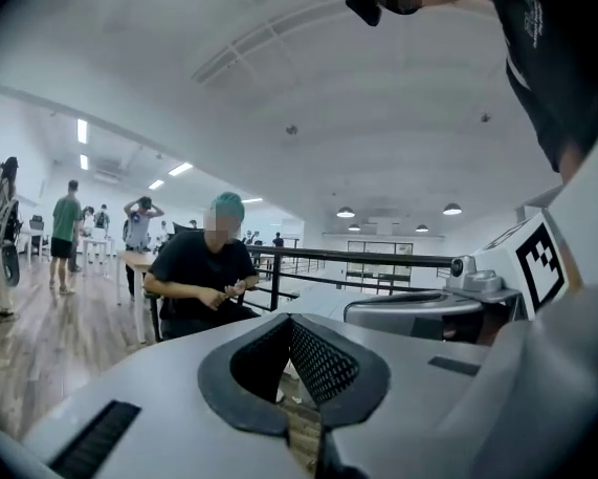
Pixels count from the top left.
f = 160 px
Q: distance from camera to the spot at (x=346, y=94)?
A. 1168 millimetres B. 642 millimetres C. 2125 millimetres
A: C
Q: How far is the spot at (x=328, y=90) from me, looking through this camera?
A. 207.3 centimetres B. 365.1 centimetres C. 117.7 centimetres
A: A
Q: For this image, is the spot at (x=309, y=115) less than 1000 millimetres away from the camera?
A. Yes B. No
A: B
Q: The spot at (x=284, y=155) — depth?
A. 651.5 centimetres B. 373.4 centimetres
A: B
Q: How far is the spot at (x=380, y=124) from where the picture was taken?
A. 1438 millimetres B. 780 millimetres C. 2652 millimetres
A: C
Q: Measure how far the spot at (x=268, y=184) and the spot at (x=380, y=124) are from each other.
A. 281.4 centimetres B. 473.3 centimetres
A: A
